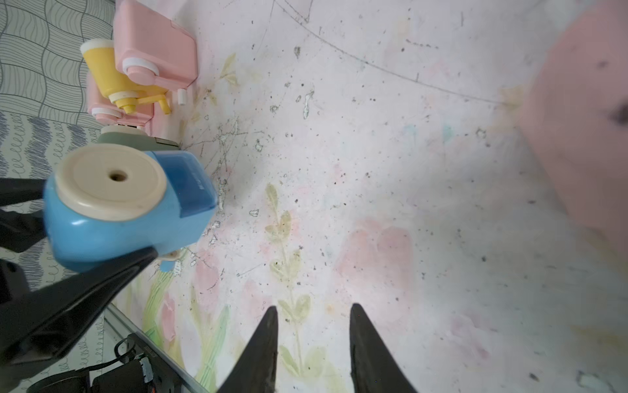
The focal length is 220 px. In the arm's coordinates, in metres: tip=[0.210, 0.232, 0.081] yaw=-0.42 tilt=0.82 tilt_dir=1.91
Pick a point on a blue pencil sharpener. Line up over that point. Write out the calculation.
Blue pencil sharpener: pixel (127, 199)
Spot straight below the gripper: (372, 280)
Error right in the image: about -0.099 m
Error up in the image: about 0.049 m
Image right, in the arm's axes = (cos(yaw), sin(yaw)) = (cos(-0.42), sin(-0.42)) = (0.913, -0.408)
Image up, in the arm's axes = (-sin(yaw), cos(yaw)) = (0.408, 0.913)
Move = error right * image right + error up * image up = -0.099 * (0.913, -0.408) + 0.049 * (0.408, 0.913) = (-0.070, 0.085) m
Target = tip + move = (0.210, 0.232) + (-0.070, 0.085) = (0.140, 0.317) m
Length of the move = sqrt((-0.070)^2 + 0.085^2) = 0.110 m
Already lined up (within 0.02 m)? 0.110 >= 0.02, so no
